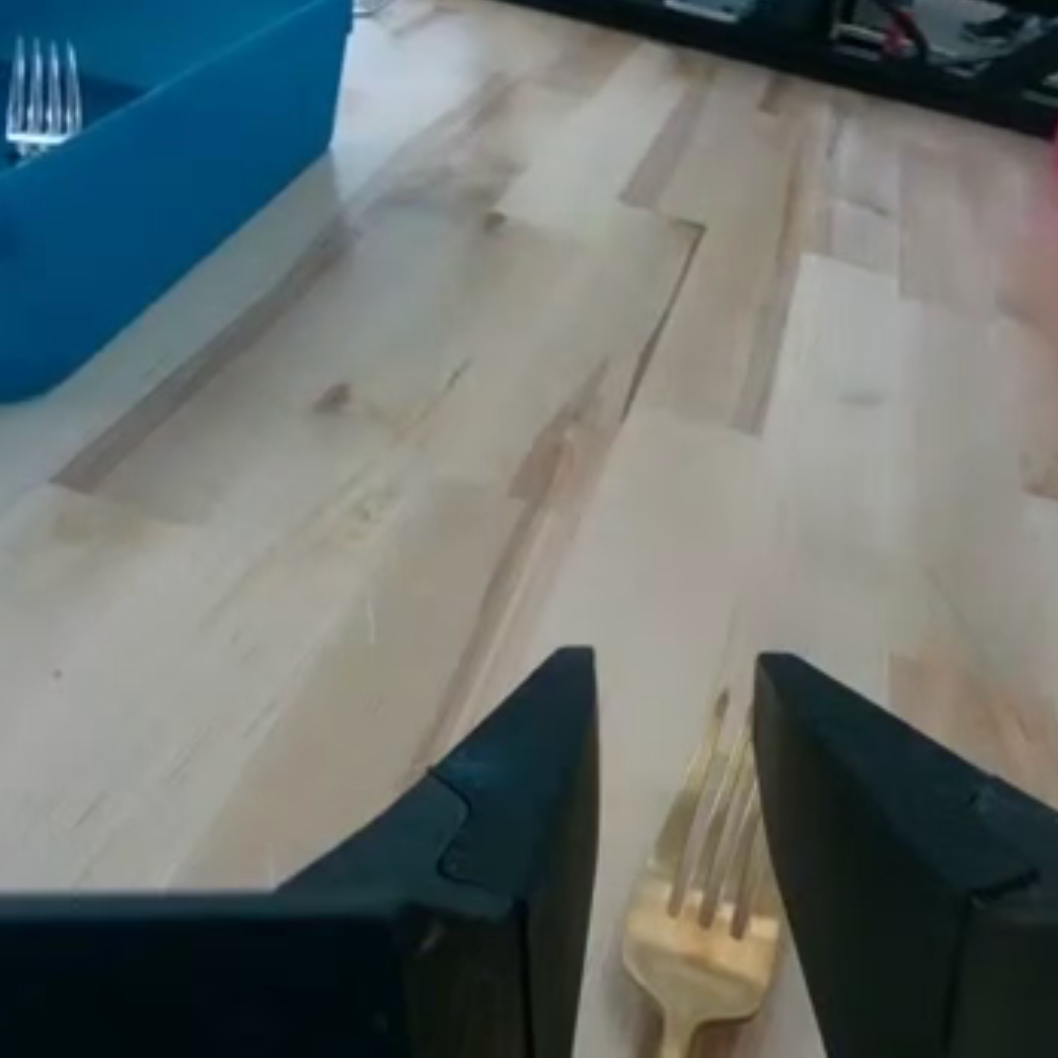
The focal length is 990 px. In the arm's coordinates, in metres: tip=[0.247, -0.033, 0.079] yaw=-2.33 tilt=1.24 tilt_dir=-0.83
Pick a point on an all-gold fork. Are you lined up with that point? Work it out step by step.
All-gold fork: at (703, 892)
Spot straight below the gripper: (544, 1046)
Error right in the image ≈ 0.028 m
Error up in the image ≈ 0.026 m
Image right, in the arm's axes = (cos(yaw), sin(yaw)) = (cos(-2.33), sin(-2.33)) = (-0.688, -0.725)
Image up, in the arm's axes = (-sin(yaw), cos(yaw)) = (0.725, -0.688)
Move = error right × image right + error up × image up = 0.028 × (-0.688, -0.725) + 0.026 × (0.725, -0.688) = (0.000, -0.038) m
Target = tip + move = (0.247, -0.033) + (0.000, -0.038) = (0.247, -0.071) m
Length of the move = √(0.000² + (-0.038)²) = 0.038 m
Lined up (within 0.02 m)? 0.038 ≥ 0.02, so no
